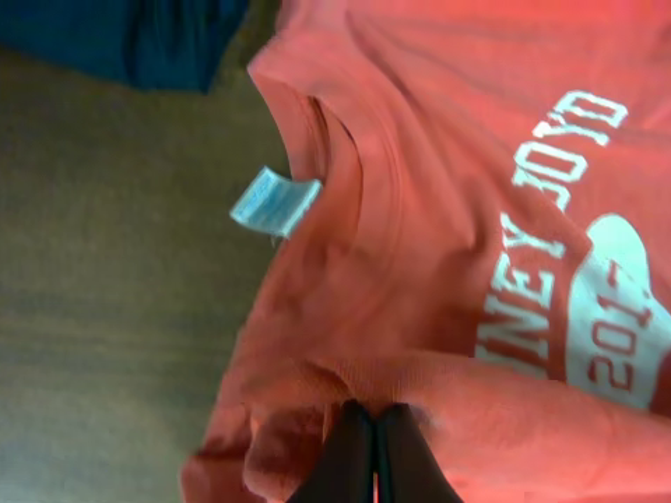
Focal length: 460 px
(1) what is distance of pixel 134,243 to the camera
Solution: Approximately 24.3 cm.
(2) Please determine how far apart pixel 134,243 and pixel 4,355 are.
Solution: Approximately 7.8 cm.
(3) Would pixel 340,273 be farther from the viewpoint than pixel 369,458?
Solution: Yes.
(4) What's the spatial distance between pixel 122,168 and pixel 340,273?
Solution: Approximately 12.7 cm.
